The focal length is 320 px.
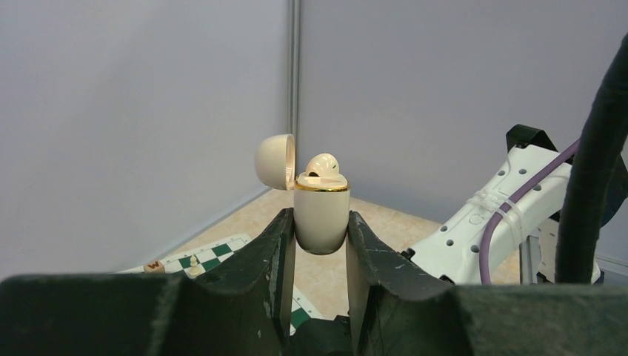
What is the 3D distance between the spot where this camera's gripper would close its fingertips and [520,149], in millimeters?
286

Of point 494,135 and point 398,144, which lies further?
point 398,144

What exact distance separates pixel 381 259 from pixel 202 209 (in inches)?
31.66

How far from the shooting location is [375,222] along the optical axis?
0.881 meters

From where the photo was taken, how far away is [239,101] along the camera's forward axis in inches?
33.23

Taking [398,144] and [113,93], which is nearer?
[113,93]

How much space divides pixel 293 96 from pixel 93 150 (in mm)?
608

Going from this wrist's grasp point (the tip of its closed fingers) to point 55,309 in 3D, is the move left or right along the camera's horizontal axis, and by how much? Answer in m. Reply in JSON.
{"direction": "left", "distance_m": 0.027}

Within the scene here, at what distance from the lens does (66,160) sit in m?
0.522

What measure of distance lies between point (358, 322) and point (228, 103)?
2.609 feet

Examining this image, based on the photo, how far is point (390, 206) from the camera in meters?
1.020

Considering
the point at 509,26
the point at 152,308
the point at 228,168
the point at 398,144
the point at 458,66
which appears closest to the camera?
the point at 152,308

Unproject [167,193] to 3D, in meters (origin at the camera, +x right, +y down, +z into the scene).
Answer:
(-0.341, 0.036, 0.719)

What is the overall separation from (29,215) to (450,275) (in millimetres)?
612

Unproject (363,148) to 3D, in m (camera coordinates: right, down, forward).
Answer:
(0.139, -0.091, 0.996)

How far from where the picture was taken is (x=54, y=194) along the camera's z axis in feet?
1.706

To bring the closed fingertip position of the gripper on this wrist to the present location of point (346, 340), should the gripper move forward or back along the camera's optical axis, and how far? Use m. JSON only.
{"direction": "forward", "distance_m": 0.111}

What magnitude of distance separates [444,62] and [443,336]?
87.8cm

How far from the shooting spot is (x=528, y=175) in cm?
31.4

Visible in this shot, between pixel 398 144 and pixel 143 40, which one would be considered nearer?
pixel 143 40

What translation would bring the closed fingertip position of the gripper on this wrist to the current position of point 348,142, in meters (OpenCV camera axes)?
(0.093, -0.131, 0.865)

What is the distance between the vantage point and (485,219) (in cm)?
30.4

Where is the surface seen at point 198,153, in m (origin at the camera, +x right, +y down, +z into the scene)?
(-0.290, -0.058, 0.769)

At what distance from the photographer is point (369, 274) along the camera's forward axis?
78mm

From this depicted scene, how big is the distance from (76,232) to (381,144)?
76.3cm

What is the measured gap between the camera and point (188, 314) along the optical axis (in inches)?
1.54

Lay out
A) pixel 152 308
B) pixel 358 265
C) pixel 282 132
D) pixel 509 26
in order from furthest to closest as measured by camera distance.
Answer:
pixel 282 132 → pixel 509 26 → pixel 358 265 → pixel 152 308
